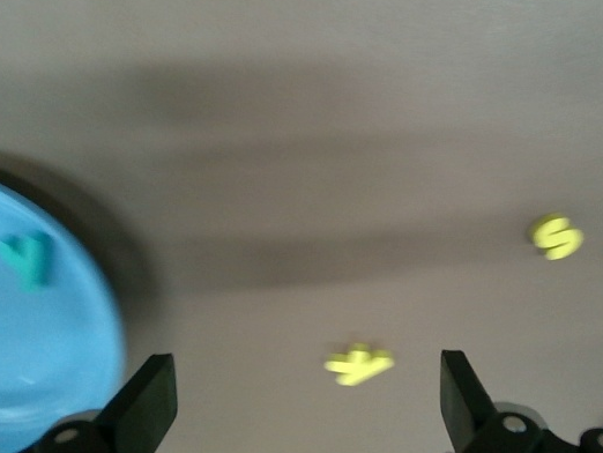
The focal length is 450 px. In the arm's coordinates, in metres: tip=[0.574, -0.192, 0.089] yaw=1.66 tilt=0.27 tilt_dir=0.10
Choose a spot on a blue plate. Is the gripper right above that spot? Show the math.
Blue plate: pixel (58, 359)
Going straight down, the gripper lands at: (319, 242)
Gap right in the picture ≈ -0.163 m
Gap up in the picture ≈ -0.073 m
Picture right, in the arm's axes = (cos(yaw), sin(yaw)) = (cos(1.66), sin(1.66)) = (-0.089, 0.996)
Picture up, in the arm's axes = (-sin(yaw), cos(yaw)) = (-0.996, -0.089)
Move = gap right × picture right + gap up × picture up = -0.163 × (-0.089, 0.996) + (-0.073) × (-0.996, -0.089) = (0.087, -0.156) m
Goal = tip + move = (0.574, -0.192) + (0.087, -0.156) = (0.661, -0.348) m
Length of the move = √(0.087² + (-0.156)²) = 0.179 m
Lined up (within 0.02 m)? 0.179 ≥ 0.02, so no
